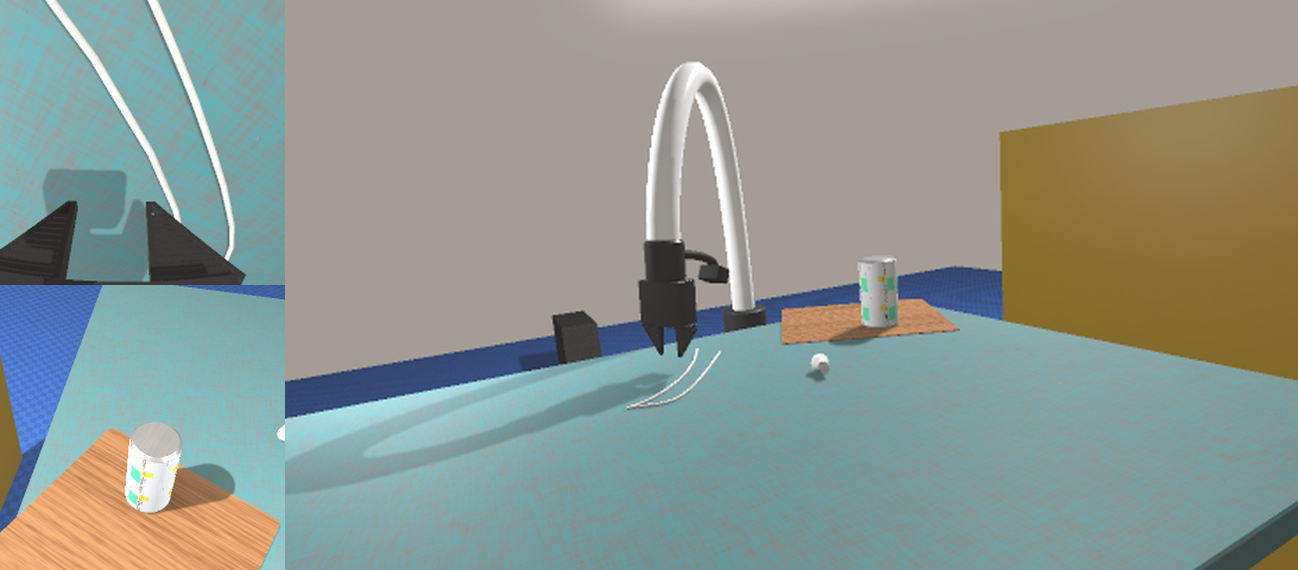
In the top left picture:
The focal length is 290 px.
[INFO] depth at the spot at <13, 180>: 0.162 m.
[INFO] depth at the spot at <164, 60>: 0.121 m.
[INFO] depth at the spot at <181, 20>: 0.111 m.
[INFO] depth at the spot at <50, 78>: 0.126 m.
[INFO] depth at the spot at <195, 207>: 0.172 m.
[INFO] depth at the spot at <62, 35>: 0.115 m.
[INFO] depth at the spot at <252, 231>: 0.189 m.
